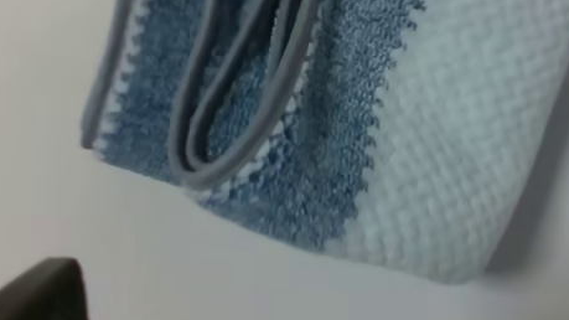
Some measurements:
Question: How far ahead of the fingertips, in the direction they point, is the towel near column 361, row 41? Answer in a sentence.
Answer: The remaining forward travel before the fingers are even with the towel near column 361, row 41 is 6.5 inches.

